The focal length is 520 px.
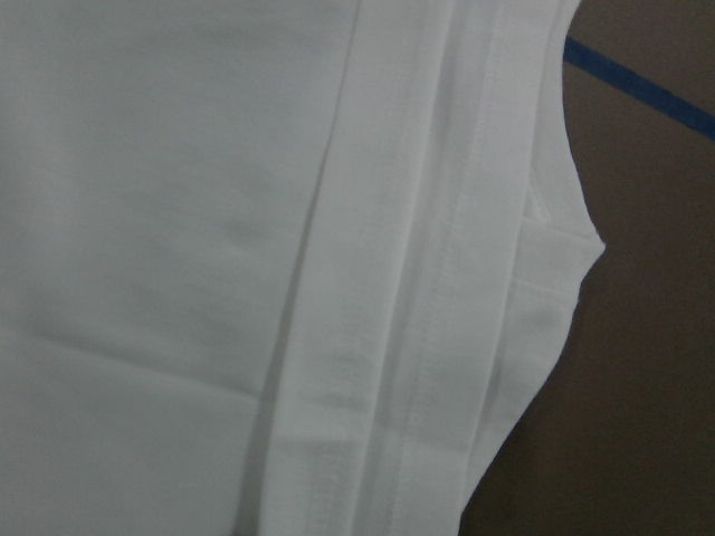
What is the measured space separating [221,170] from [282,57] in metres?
0.042

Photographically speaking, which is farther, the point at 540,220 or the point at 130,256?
the point at 540,220

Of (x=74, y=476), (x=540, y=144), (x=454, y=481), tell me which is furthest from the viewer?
(x=540, y=144)

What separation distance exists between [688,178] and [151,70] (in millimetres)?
196

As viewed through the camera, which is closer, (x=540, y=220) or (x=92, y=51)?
(x=92, y=51)

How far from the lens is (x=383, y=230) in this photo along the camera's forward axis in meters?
0.163

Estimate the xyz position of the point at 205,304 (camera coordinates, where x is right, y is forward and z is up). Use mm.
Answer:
(-44, 147, -11)

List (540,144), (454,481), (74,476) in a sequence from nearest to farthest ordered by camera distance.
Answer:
1. (74,476)
2. (454,481)
3. (540,144)

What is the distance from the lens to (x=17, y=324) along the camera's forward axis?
13.5cm

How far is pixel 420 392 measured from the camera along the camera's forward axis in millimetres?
159

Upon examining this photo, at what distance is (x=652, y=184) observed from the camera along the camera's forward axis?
0.637ft

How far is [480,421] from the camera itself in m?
0.163

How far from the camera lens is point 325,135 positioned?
163 millimetres

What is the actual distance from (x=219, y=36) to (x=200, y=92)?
1.9 centimetres

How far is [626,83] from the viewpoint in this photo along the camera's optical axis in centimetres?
19.7

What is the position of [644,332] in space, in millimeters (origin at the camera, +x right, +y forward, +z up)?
(102, 185, -24)

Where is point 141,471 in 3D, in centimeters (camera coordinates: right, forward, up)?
(-5.8, 13.9, -5.5)

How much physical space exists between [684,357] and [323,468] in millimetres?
137

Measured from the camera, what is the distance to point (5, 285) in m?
0.136

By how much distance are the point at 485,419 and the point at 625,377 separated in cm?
5.6

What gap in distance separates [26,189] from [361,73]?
4.11 inches

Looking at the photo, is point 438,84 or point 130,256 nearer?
point 130,256

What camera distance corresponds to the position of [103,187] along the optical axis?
0.145 metres
